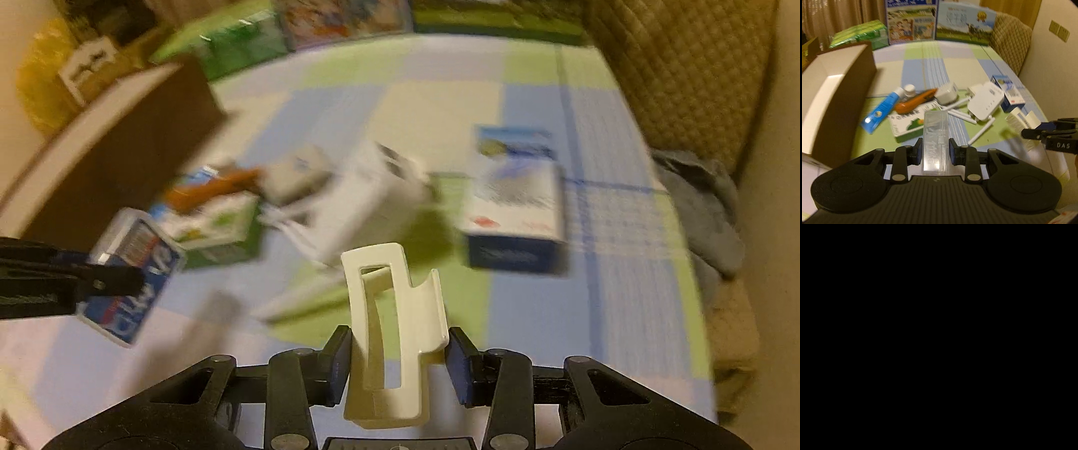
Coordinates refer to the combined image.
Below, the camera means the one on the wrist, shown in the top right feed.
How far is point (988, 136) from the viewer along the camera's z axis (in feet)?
0.92

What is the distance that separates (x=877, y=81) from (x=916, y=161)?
34.1 cm

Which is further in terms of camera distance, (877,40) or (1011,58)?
(1011,58)

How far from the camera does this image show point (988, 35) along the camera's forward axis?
528 millimetres

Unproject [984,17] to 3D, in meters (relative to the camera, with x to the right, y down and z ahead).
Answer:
(0.223, -0.425, 0.452)

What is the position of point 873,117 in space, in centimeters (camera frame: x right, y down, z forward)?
(-15.3, 1.9, 28.2)

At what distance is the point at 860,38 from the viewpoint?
40.2cm

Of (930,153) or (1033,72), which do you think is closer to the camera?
(930,153)

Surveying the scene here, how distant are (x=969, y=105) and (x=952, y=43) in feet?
1.36

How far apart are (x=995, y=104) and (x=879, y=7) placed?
1.47m

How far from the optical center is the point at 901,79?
0.38 metres

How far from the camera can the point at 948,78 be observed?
1.295 ft

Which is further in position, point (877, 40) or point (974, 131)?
point (877, 40)

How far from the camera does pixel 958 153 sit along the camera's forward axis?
10.3cm

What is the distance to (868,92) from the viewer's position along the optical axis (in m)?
0.34

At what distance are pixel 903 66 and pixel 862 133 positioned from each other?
0.870ft

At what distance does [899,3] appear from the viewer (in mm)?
372
